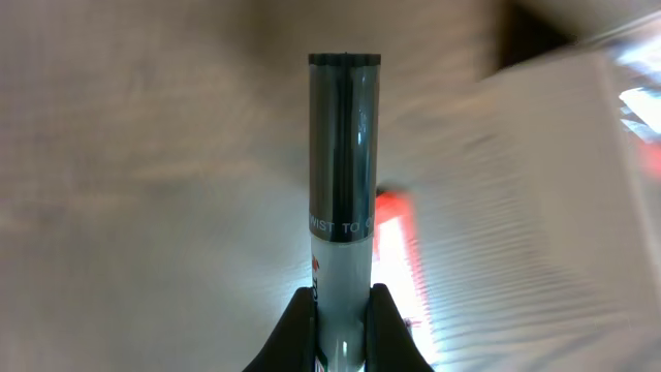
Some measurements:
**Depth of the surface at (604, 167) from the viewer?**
~22.9 centimeters.

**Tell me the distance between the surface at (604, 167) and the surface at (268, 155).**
~23.0 centimeters.

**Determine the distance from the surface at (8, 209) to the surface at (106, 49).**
~12.3 centimeters.

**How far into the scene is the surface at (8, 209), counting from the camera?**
~21.5 centimeters.

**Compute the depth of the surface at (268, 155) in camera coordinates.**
~21.7 centimeters.

